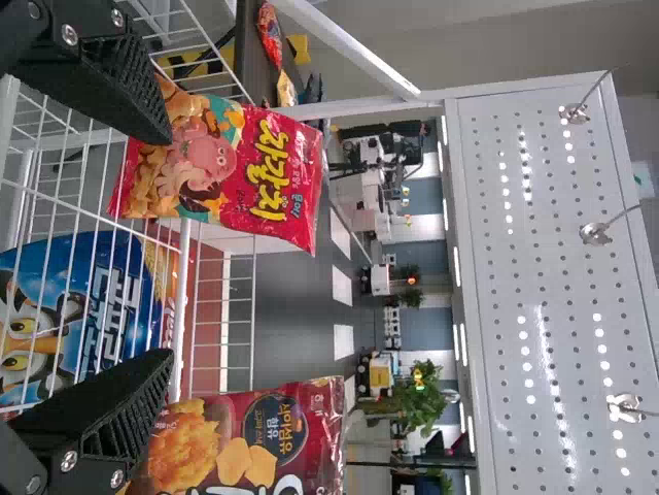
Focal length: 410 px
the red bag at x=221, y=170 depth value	451 mm
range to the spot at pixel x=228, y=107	470 mm
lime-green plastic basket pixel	not found
